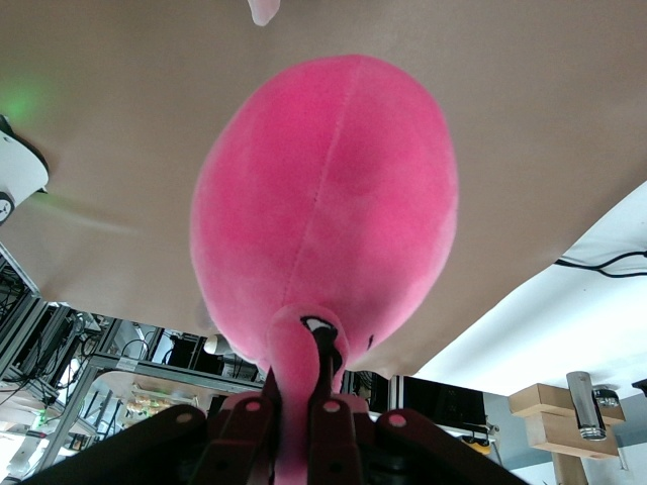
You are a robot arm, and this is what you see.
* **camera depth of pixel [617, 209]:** 0.627 m
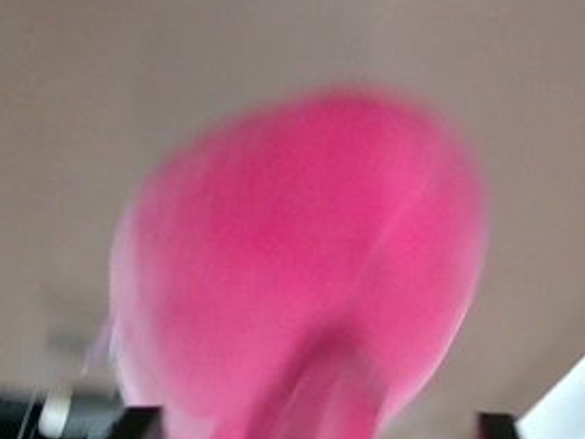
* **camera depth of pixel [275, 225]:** 0.288 m
